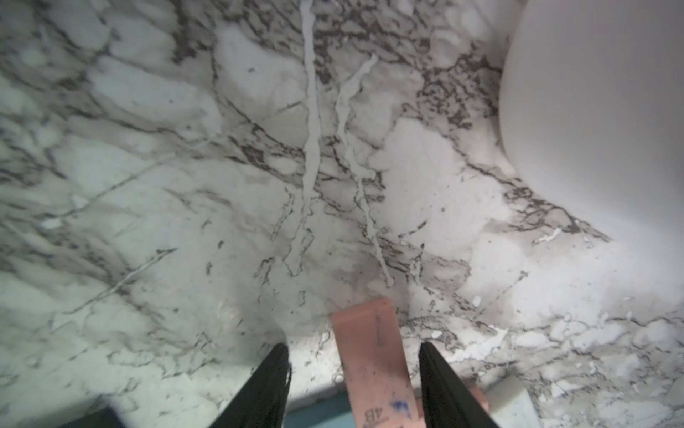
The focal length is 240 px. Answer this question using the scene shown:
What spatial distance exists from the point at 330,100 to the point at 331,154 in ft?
0.050

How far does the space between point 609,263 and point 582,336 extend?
1.49 inches

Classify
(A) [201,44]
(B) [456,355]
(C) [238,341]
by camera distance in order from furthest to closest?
(B) [456,355] > (C) [238,341] > (A) [201,44]

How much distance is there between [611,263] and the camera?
0.369 ft

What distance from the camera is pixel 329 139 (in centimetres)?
7.7

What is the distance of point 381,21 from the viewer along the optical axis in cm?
7.2

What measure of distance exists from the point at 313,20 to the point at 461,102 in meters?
0.053

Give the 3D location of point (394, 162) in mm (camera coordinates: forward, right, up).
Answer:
(82, 15, 18)

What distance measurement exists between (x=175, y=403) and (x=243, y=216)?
0.235ft

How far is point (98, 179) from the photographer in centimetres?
6.8

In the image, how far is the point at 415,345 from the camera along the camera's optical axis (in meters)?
0.101

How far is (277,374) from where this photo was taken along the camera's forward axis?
0.267ft

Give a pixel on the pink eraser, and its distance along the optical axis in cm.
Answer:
(374, 362), 8.7 cm

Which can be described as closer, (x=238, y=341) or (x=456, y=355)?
(x=238, y=341)

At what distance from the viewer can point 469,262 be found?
0.097 m

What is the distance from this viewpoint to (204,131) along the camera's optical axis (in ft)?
0.229

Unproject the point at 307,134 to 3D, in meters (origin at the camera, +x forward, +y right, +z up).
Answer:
(0.075, -0.013, 0.024)

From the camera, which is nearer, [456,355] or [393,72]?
[393,72]
